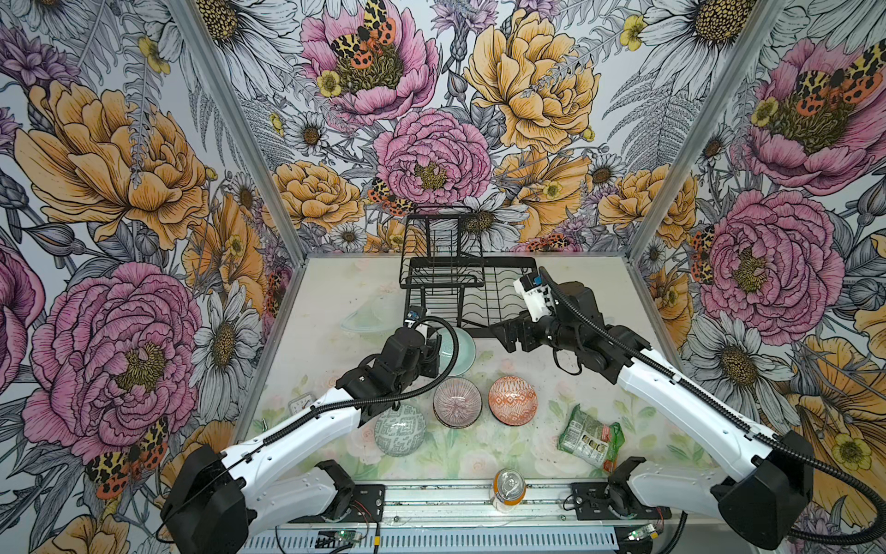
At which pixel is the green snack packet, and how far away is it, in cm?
(599, 443), 80.1 cm
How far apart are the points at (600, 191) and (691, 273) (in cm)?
35.0
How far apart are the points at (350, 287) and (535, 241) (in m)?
0.655
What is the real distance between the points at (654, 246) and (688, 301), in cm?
24.4
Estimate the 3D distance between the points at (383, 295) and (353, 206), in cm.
30.0
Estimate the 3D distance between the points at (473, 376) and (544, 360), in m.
0.205
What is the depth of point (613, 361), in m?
0.529
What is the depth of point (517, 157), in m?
1.003
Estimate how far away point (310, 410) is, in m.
0.510
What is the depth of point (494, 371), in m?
0.957
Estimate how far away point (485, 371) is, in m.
0.956
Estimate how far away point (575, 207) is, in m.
1.132
